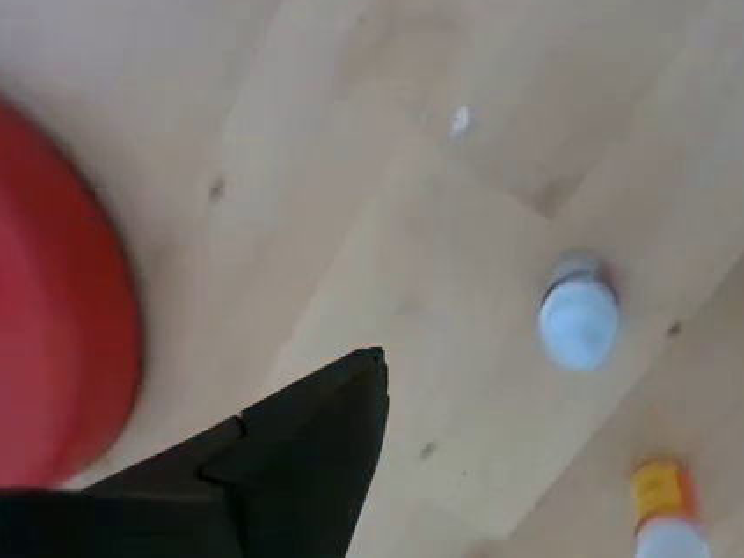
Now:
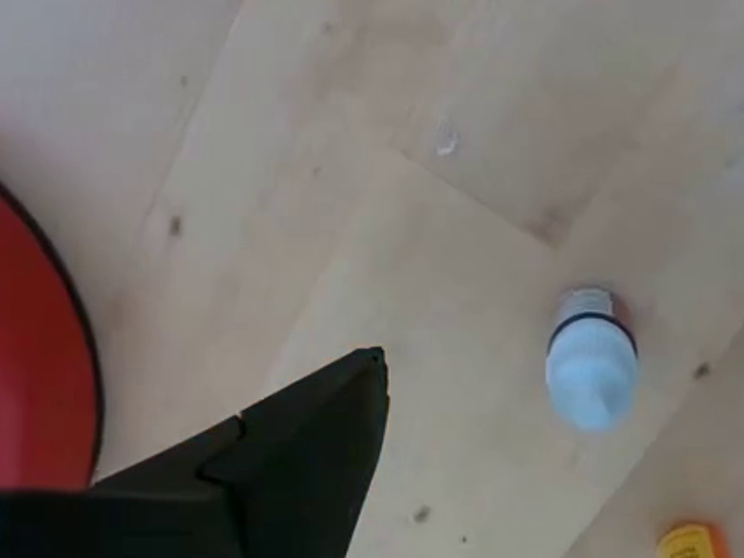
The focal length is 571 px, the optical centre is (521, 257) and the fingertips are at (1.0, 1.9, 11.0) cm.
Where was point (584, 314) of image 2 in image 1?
[575, 276]
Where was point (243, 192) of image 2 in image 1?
[279, 163]
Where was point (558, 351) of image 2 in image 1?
[550, 307]
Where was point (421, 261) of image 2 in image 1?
[431, 229]
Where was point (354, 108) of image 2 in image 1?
[380, 90]
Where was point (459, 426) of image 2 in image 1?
[462, 374]
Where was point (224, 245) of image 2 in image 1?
[259, 209]
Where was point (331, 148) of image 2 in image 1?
[357, 128]
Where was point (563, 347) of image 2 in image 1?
[555, 304]
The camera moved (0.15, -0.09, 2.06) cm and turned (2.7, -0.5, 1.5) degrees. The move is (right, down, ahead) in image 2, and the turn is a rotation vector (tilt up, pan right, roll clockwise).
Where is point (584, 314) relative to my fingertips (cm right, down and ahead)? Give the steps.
In image 1: (575, 276)
Lens distortion: small
Without the rotation = (575, 276) rotated by (-2.7, 0.5, -1.5) degrees = (581, 302)
Shift in y = 302 − 314 = -12 px
Pixels from centre = 302 − 257 = 45 px
Depth = (focal length × move down − pixels from centre × move ahead) / shift = (571 × (-0.09) − 45 × 2.06) / (-12) = (-51.39 − 92.7) / (-12) = -144.09 / (-12) = 12.0 cm
Right of the camera = (x − centre x) × depth / focal length = (584 − 521) × 12.0 / 571 = 1.3 cm
Down from the camera = (y − centre y) × depth / focal length = (314 − 257) × 12.0 / 571 = 1.2 cm
From the fingertips = (right, down, depth) − fingertips = (1.3, 1.2, 12.0) − (1.0, 1.9, 11.0) = (0.3, -0.7, 1.0) cm
Between the fingers? maybe
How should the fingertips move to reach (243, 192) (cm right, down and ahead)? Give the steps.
In image 1: (279, 163)
Lens distortion: small
Without the rotation = (279, 163) rotated by (-2.7, 0.5, -1.5) degrees = (284, 197)
Shift in x = 284 − 243 = 41 px
Pixels from centre = 284 − 521 = -237 px
Depth = (focal length × move right − pixels from centre × move ahead) / shift = (571 × 0.15 − (-237) × 2.06) / 41 = (85.65 − (-488.22)) / 41 = 573.87 / 41 = 14.0 cm
Right of the camera = (x − centre x) × depth / focal length = (243 − 521) × 14.0 / 571 = -6.8 cm
Down from the camera = (y − centre y) × depth / focal length = (192 − 257) × 14.0 / 571 = -1.6 cm
From the fingertips = (right, down, depth) − fingertips = (-6.8, -1.6, 14.0) − (1.0, 1.9, 11.0) = (-7.8, -3.5, 3.0) cm
Between the fingers? no
